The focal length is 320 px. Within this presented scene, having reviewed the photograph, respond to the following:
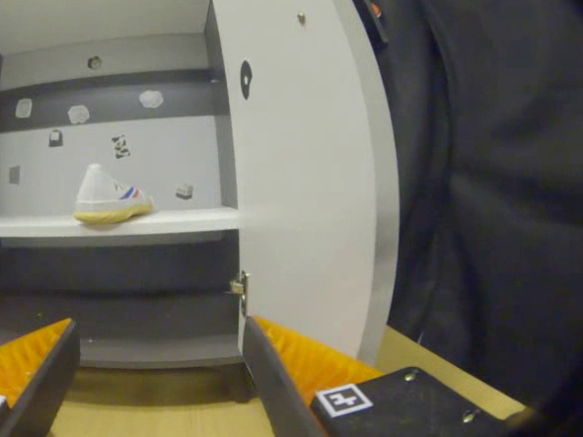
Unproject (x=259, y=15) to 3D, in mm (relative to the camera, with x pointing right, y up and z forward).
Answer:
(-7, 187, 213)

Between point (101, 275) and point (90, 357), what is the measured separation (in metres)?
0.284

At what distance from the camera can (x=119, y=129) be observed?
55.6cm

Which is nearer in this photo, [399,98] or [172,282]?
[172,282]

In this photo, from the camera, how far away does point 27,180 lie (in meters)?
0.488

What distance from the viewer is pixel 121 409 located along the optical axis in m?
0.345

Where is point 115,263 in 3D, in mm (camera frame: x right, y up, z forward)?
(-339, -110, 548)

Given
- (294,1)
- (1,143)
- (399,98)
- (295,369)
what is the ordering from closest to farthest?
1. (295,369)
2. (294,1)
3. (1,143)
4. (399,98)

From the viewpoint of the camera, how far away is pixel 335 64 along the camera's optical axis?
0.144 m

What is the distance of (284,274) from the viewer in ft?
0.816

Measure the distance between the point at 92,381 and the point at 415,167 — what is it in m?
0.994

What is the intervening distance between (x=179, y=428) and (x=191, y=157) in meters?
0.569

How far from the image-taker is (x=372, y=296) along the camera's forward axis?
0.479 feet

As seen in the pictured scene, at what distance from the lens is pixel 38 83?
462 millimetres

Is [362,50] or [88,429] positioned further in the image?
[88,429]

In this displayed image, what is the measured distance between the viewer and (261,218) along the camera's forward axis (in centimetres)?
29.5

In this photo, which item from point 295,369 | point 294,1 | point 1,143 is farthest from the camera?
point 1,143

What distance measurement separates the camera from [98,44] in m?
0.505

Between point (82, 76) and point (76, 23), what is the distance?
5.67 inches

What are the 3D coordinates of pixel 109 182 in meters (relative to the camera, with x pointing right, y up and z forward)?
(-0.206, 0.046, 0.316)

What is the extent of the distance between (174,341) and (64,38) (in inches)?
28.54

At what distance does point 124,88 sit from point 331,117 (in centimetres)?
58.7

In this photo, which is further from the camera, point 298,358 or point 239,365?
point 239,365
